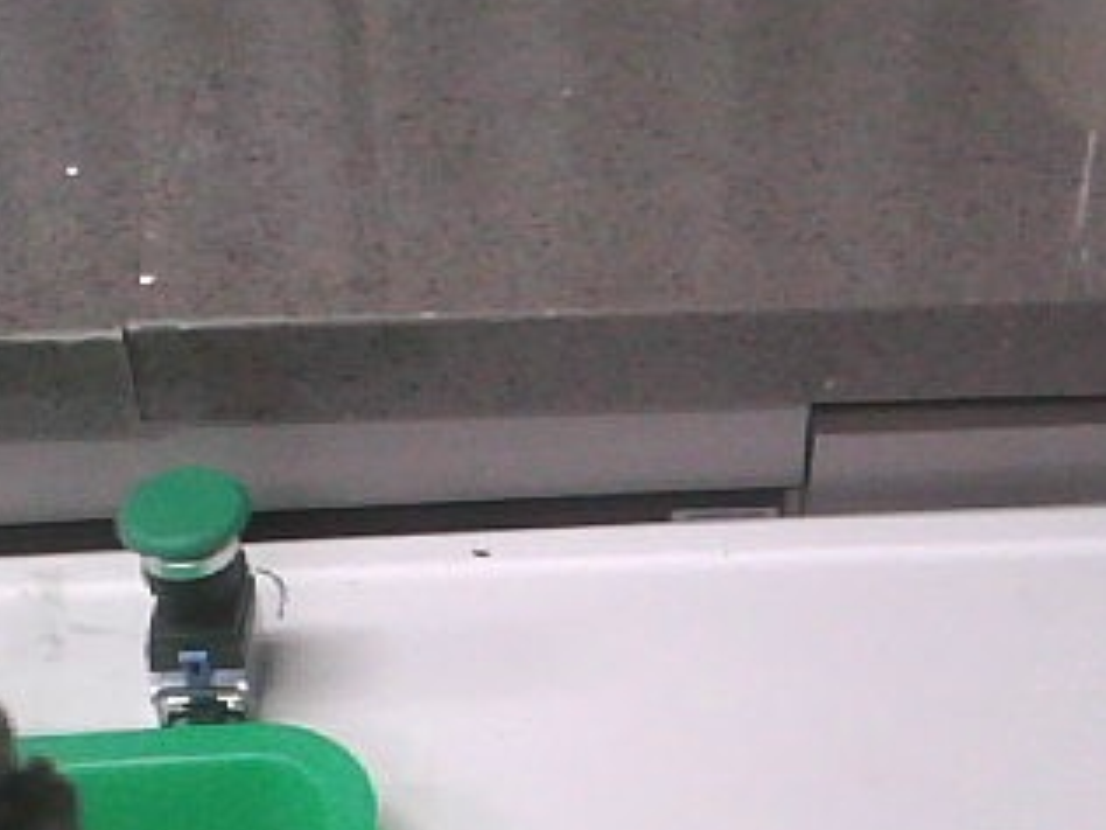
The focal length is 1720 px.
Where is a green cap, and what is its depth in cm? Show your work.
Pixel: (187, 513)
Edges: (120, 514), (246, 514)
Span in pixels = 246 - 120 = 126 px
Physical span ~ 3.7 cm
Depth = focal length * physical span / span in pixels = 1720 * 3.7 / 126 = 50.5 cm
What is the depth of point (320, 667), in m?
0.558
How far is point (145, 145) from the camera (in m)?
0.659
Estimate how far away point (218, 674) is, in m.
0.522
